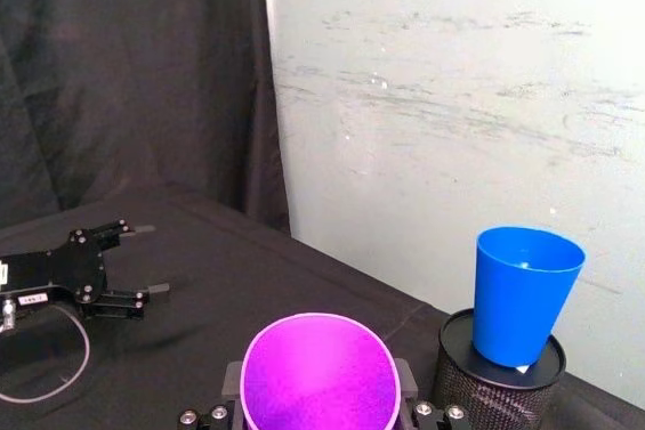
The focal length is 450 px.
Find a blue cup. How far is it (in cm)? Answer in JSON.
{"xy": [517, 270], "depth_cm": 26.6}
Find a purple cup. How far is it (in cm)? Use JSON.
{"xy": [320, 381], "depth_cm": 17.2}
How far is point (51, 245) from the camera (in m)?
0.69
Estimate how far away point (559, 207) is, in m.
0.64
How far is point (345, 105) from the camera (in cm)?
89.2
